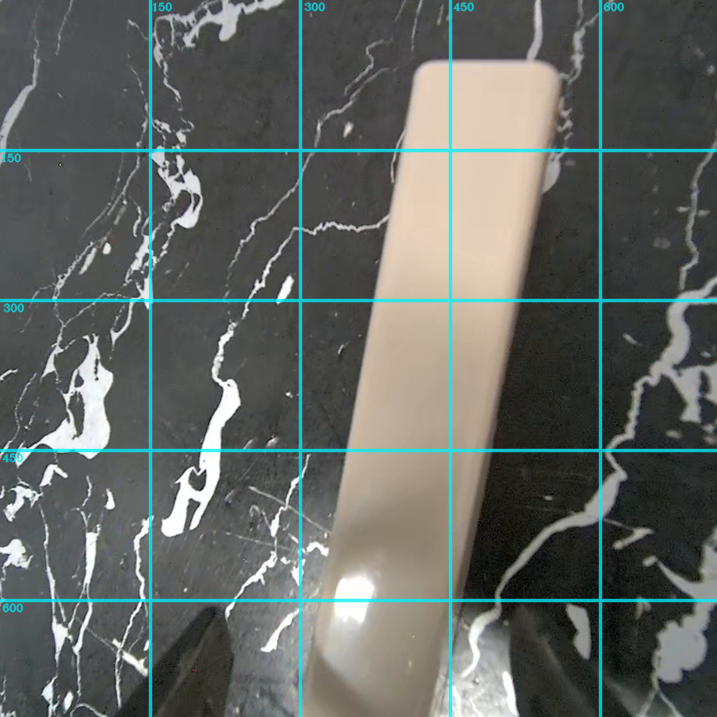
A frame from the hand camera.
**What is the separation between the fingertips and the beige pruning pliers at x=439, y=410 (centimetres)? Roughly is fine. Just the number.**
4

